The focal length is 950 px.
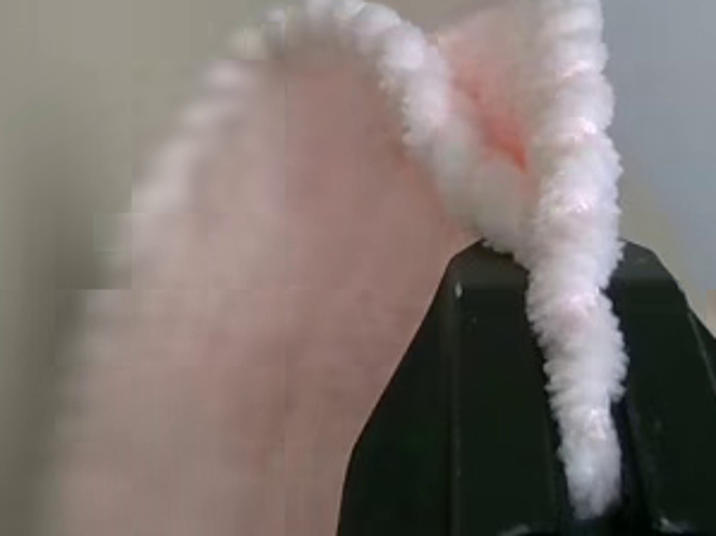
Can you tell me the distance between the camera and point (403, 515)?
6.2 cm

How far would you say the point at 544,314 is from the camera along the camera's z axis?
0.069 meters

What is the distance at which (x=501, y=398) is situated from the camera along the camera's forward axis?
0.065 metres

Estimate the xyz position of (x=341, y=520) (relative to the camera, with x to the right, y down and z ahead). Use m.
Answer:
(-0.001, 0.016, 0.063)

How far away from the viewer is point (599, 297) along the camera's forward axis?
0.069 meters

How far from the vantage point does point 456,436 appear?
2.49 inches

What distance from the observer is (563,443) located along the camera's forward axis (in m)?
0.064

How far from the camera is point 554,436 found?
6.4 centimetres

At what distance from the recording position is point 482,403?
65 millimetres

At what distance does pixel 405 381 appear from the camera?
69 millimetres
